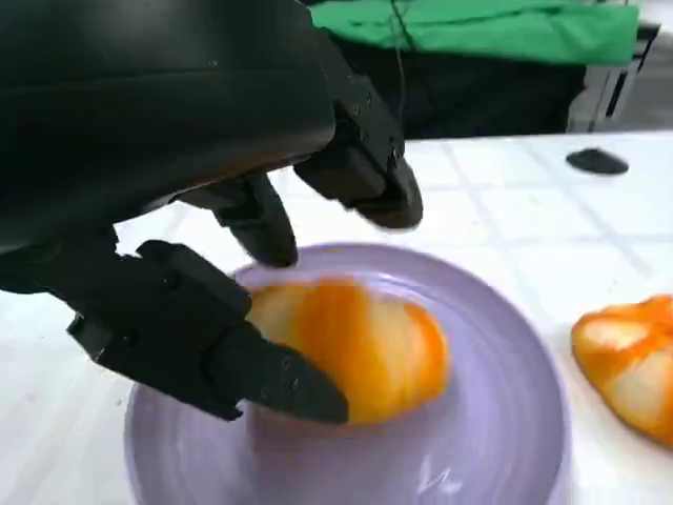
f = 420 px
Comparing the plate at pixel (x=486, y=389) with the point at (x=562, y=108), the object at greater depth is the point at (x=562, y=108).
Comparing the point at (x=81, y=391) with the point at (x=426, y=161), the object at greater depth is the point at (x=426, y=161).
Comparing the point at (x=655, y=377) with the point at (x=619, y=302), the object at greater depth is the point at (x=619, y=302).
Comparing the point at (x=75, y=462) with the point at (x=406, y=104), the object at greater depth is the point at (x=406, y=104).
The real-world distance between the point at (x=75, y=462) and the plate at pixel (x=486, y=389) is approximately 7.7in.
